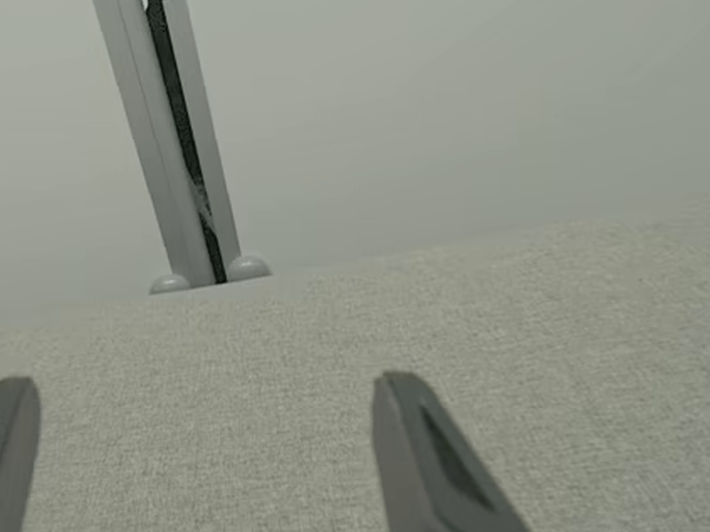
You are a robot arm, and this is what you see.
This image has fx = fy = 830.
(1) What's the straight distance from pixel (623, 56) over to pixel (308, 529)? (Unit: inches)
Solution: About 19.9 in.
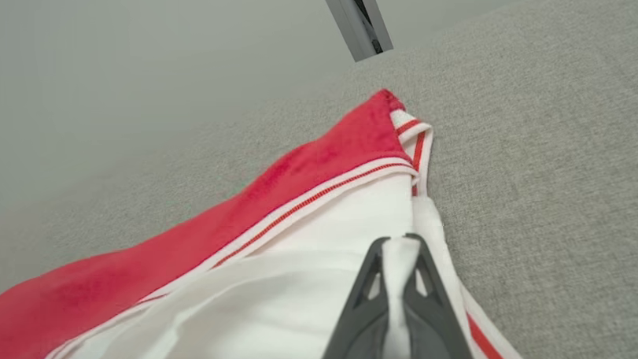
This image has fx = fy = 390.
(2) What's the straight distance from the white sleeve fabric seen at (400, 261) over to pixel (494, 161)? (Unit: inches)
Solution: About 3.9 in.
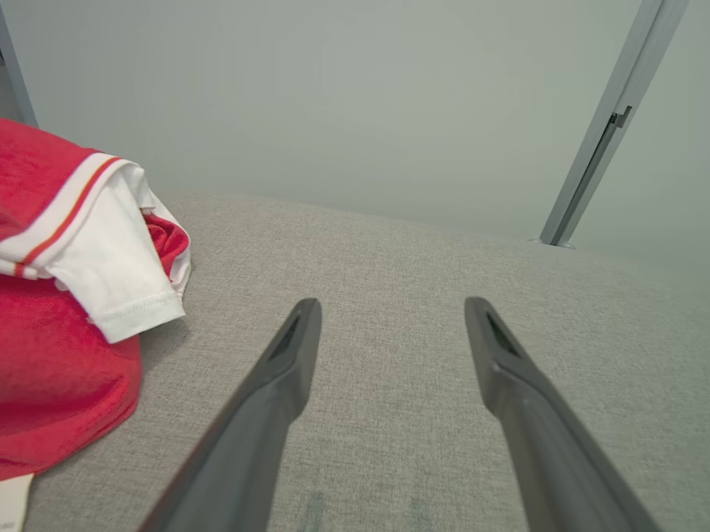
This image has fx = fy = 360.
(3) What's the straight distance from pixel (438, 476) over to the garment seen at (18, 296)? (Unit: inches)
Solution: About 8.4 in.
